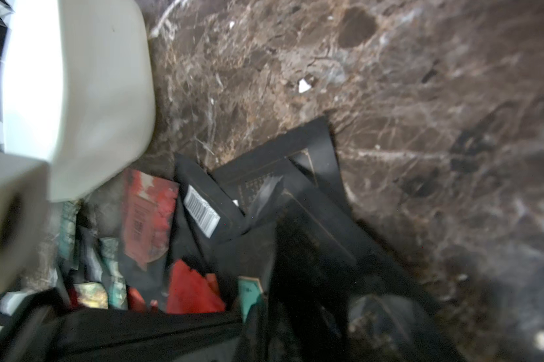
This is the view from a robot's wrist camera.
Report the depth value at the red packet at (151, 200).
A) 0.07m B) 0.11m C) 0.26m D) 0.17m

D)

